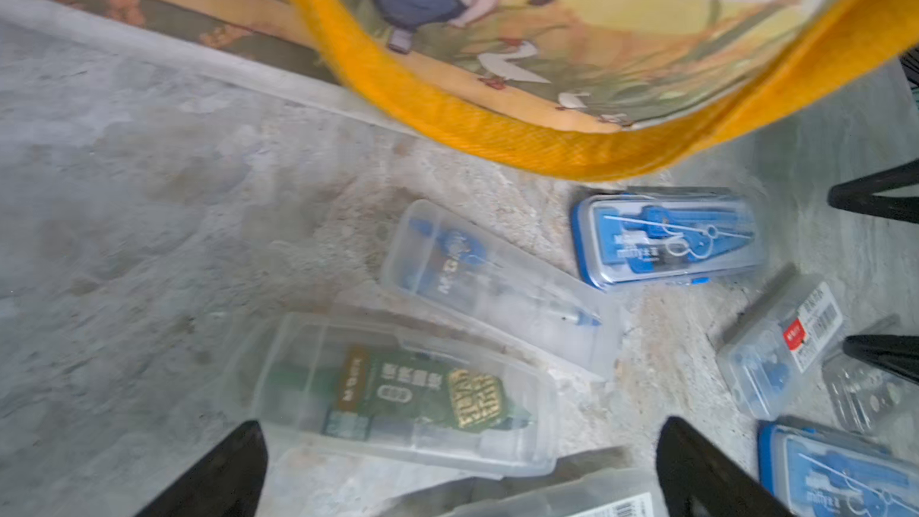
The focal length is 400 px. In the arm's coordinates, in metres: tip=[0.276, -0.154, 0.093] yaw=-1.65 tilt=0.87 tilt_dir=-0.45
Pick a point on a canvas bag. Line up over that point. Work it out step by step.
Canvas bag: pixel (586, 5)
Where the gripper would land: (390, 398)
Gap right in the picture ≈ 0.034 m
Gap up in the picture ≈ 0.112 m
Picture right, in the arm's axes = (cos(yaw), sin(yaw)) = (cos(-1.65), sin(-1.65)) = (-0.079, -0.997)
Picture up, in the arm's axes = (-sin(yaw), cos(yaw)) = (0.997, -0.079)
Move = gap right × picture right + gap up × picture up = 0.034 × (-0.079, -0.997) + 0.112 × (0.997, -0.079) = (0.109, -0.043) m
New position = tip + move = (0.276, -0.154) + (0.109, -0.043) = (0.385, -0.197) m
Distance to move = √(0.109² + (-0.043)²) = 0.117 m
Lined up already (within 0.02 m)? 0.117 ≥ 0.02, so no
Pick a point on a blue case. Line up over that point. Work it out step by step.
Blue case: pixel (859, 494)
Where the gripper would land: (390, 398)
Gap right in the picture ≈ 0.309 m
Gap up in the picture ≈ -0.068 m
Picture right, in the arm's axes = (cos(yaw), sin(yaw)) = (cos(-1.65), sin(-1.65)) = (-0.079, -0.997)
Picture up, in the arm's axes = (-sin(yaw), cos(yaw)) = (0.997, -0.079)
Move = gap right × picture right + gap up × picture up = 0.309 × (-0.079, -0.997) + (-0.068) × (0.997, -0.079) = (-0.092, -0.303) m
New position = tip + move = (0.276, -0.154) + (-0.092, -0.303) = (0.184, -0.457) m
Distance to move = √((-0.092)² + (-0.303)²) = 0.317 m
Lined up already (within 0.02 m)? 0.317 ≥ 0.02, so no
